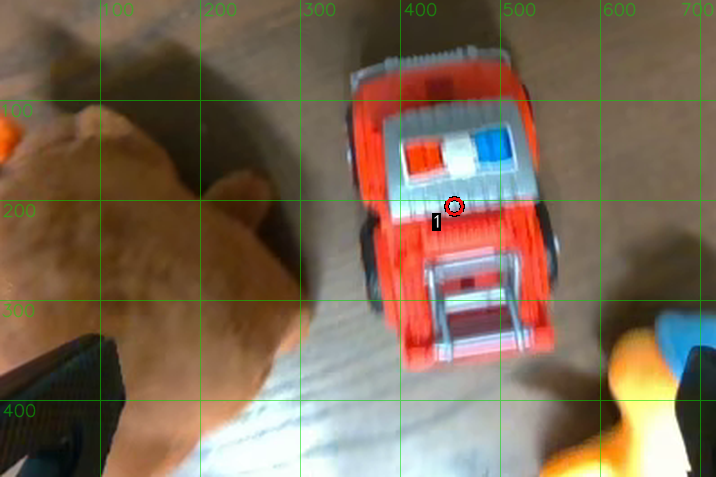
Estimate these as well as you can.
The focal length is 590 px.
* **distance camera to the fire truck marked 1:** 153 mm
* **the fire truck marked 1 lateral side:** Right
